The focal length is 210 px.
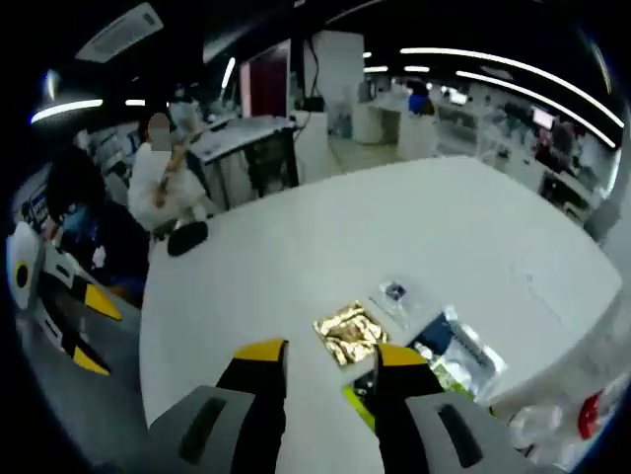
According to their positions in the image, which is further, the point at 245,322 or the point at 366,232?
the point at 366,232

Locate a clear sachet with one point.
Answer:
(394, 293)

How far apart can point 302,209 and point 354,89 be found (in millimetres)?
3652

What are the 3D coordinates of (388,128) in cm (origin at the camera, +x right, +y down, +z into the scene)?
(97.6, -191.3, 290.8)

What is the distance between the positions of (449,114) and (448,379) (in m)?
1.797

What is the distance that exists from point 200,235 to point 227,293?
0.164 metres

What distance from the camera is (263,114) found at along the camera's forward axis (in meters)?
0.522

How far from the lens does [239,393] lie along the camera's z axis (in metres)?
0.051

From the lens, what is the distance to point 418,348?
0.609 feet

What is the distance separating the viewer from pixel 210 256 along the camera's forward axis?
1.040 feet

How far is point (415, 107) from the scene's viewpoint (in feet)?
6.714

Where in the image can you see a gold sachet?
[348,333]

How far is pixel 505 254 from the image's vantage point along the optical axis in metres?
0.277

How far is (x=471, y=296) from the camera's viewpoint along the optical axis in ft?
0.746

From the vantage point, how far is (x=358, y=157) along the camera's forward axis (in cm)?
266.2

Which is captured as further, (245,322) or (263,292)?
(263,292)

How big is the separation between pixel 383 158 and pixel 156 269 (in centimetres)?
285.9

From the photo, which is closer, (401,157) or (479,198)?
(479,198)

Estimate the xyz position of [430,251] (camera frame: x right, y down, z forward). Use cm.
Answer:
(15.7, 0.7, 29.8)

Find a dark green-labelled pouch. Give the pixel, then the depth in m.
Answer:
[461,358], 0.165 m
